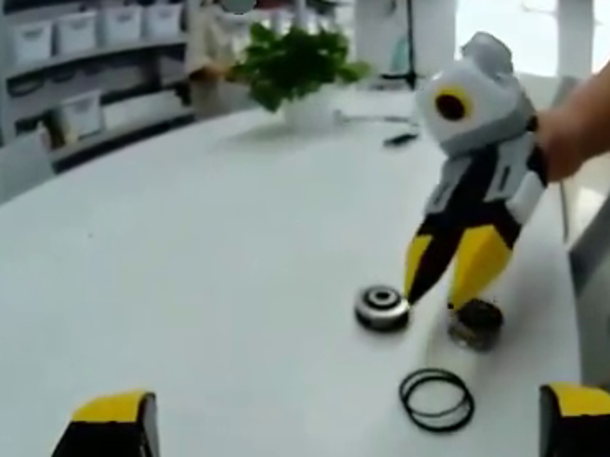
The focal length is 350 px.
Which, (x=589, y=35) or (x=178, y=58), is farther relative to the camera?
(x=589, y=35)

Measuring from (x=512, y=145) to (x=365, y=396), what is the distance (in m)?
0.199

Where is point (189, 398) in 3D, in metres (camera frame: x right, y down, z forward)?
(-0.080, 0.113, 0.206)

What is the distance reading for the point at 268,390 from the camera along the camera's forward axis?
211mm

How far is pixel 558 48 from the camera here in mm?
3380

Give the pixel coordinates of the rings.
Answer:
(438, 396)

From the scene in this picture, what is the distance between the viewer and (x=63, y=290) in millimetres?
328

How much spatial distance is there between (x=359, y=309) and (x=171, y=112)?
261.5cm

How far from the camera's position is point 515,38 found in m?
3.644

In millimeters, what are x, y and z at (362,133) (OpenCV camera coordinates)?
(141, -237, 843)

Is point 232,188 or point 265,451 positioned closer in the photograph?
point 265,451

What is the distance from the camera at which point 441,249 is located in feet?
0.737

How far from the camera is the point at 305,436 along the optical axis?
0.584ft

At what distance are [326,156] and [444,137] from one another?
44.0 centimetres

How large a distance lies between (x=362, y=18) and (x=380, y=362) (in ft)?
17.565

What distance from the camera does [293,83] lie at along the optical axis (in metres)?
0.824

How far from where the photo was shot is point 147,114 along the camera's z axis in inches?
92.24

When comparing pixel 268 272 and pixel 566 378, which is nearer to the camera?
pixel 566 378
